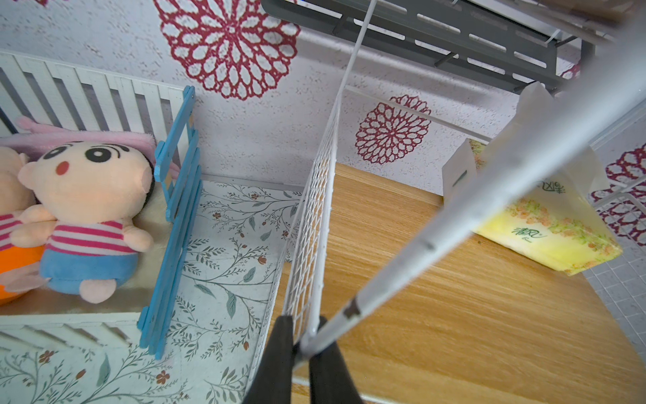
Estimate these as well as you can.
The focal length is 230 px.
What depth does the camera see pixel (279, 81) at? -> 15.8 inches
Is pixel (141, 41) in front of pixel (557, 295), as seen from the camera? Reply YES or NO. -> NO
How far away from the viewer does pixel (388, 80) sit? -> 16.5 inches
Would you say pixel (477, 369) is behind pixel (199, 233), depth-wise, from the camera's view? Reply YES or NO. -> NO
Depth reading at pixel (60, 89)? -> 11.9 inches
Distance of pixel (141, 41) relative to pixel (477, 369)? -> 20.6 inches
So how far is pixel (279, 81) from pixel (557, 295)? -> 17.1 inches
